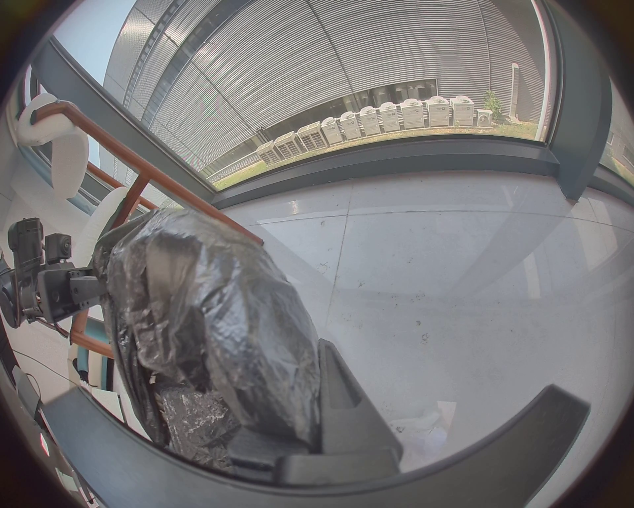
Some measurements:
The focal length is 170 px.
(1) Give the depth of point x=358, y=306 relative to the camera. Roughly is fine.
Solution: 339 millimetres
(2) Of point x=278, y=227 and point x=333, y=250, which one is farther from the camera?
Solution: Point x=278, y=227
(3) How much more depth does point x=219, y=182 have than point x=406, y=206? Roughly is fine.
Solution: 398 millimetres
(4) does the camera sit more than 200 millimetres from point x=431, y=265
Yes or no?
Solution: Yes
(5) What's the distance between point x=431, y=265 and point x=358, y=306? Roughly is fine.
Solution: 170 millimetres
